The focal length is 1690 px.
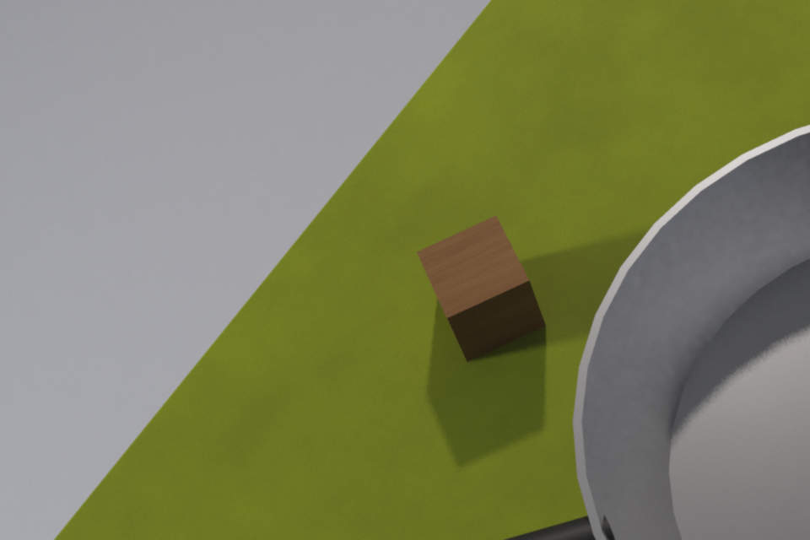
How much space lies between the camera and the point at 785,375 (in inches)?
23.66

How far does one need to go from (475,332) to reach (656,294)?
0.071 metres

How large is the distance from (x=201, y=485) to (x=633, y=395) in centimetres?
17.1

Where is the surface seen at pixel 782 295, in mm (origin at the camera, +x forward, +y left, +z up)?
(619, -138, -9)

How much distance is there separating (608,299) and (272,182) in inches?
43.23

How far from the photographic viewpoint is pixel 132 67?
179.9 centimetres

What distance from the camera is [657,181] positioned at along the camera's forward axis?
0.665m

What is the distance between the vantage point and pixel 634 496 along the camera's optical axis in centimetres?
57.0

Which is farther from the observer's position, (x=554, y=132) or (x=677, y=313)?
(x=554, y=132)

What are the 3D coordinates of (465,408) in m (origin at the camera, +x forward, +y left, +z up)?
(0.632, -0.023, -0.052)

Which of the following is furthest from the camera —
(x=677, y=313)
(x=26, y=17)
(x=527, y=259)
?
(x=26, y=17)

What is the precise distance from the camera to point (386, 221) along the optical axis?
27.09 inches

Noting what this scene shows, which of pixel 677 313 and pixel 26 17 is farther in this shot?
pixel 26 17

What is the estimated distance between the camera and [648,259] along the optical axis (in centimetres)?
59.7

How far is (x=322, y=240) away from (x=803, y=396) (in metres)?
0.207

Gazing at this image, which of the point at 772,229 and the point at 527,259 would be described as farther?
the point at 527,259

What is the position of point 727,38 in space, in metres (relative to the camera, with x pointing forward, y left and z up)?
(0.694, -0.133, 0.095)

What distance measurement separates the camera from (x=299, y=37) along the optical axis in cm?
175.9

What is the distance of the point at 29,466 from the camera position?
61.22 inches

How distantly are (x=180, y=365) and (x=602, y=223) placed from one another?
0.962m

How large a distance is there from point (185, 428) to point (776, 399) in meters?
0.227

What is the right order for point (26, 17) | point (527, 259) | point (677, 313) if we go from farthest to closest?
1. point (26, 17)
2. point (527, 259)
3. point (677, 313)

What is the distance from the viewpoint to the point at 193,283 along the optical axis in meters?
1.621
